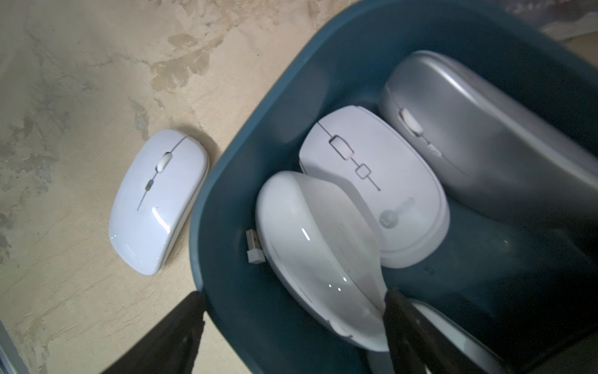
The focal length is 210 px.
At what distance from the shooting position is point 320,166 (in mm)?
124

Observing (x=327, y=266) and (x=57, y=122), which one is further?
(x=57, y=122)

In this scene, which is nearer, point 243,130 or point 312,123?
point 243,130

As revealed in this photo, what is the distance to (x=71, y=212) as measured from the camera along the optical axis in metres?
0.201

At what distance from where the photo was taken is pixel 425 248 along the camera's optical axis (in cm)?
11.4

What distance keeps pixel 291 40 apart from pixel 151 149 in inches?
5.22

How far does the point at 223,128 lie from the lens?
0.561 feet

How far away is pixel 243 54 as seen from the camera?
6.65 inches

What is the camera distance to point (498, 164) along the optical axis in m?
0.097

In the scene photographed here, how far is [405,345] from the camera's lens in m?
0.080

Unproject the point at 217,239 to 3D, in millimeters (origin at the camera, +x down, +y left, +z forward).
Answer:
(26, 40, 109)

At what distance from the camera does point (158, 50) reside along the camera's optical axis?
18.5 cm

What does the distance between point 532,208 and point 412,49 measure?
92 millimetres

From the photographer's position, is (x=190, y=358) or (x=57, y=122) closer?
(x=190, y=358)

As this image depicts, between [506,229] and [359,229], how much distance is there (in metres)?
0.097

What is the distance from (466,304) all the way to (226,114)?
208mm

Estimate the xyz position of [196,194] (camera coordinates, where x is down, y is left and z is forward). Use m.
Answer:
(0.007, 0.075, 0.160)
